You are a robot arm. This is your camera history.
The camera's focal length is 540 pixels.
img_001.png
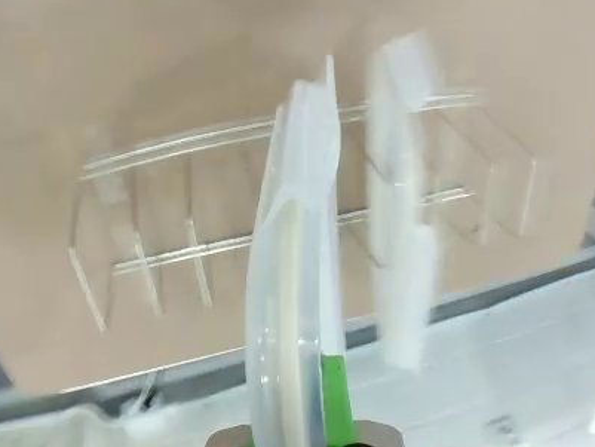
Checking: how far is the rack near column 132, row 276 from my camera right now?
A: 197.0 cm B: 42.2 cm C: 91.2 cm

B

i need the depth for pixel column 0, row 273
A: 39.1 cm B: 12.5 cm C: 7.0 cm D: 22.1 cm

A

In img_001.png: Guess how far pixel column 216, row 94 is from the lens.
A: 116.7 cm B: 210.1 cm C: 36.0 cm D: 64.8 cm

C

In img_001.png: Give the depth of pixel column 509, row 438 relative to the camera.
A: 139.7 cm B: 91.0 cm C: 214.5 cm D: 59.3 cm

A

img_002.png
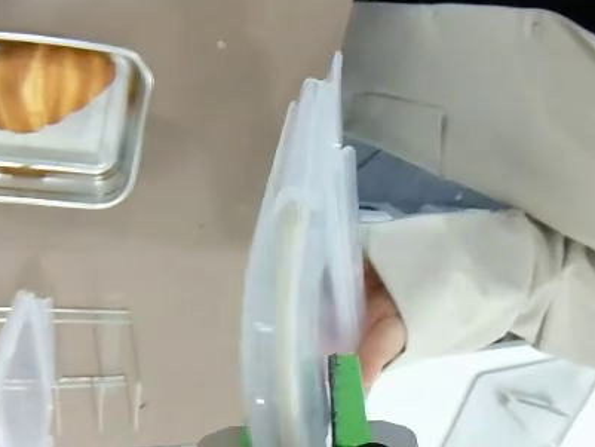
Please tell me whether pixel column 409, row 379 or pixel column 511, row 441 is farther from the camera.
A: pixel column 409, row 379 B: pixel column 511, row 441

B

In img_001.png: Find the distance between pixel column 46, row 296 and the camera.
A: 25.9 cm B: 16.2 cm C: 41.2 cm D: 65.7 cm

C

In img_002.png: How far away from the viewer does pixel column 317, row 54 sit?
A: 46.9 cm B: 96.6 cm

A

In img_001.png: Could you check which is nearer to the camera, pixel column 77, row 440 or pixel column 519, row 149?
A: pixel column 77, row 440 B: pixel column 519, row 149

B

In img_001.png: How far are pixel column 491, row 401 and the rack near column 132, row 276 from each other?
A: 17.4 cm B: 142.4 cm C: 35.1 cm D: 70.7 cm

B

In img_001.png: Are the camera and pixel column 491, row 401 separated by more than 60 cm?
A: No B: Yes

B

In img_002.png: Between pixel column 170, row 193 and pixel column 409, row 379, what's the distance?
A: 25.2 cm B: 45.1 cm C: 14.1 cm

B

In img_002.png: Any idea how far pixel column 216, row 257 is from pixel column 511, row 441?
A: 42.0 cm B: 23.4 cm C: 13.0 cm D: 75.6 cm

D

